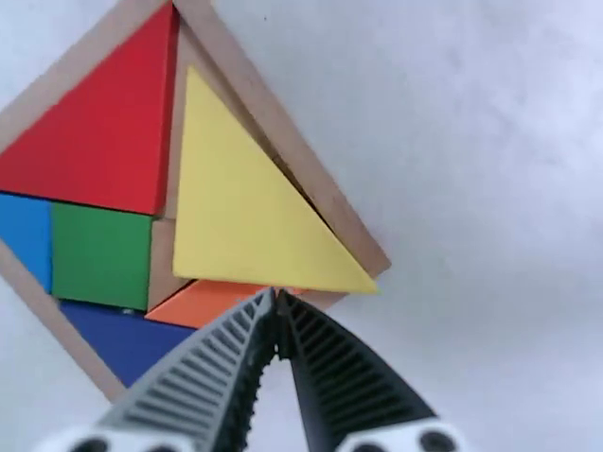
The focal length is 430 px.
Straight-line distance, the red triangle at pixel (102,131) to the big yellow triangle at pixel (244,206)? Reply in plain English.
Estimated: 2.1 in.
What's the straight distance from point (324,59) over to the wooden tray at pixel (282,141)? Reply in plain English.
The distance is about 1.2 in.
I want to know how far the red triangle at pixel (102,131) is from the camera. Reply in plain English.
5.7 in, roughly.
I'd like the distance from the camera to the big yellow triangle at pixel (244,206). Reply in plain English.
It's about 5.8 in away.
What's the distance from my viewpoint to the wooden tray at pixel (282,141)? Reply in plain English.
Maybe 5.7 in.
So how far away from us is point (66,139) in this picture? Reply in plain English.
I'd estimate 5.7 in.
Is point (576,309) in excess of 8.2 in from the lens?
no
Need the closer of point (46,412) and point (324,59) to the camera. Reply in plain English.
Point (324,59).
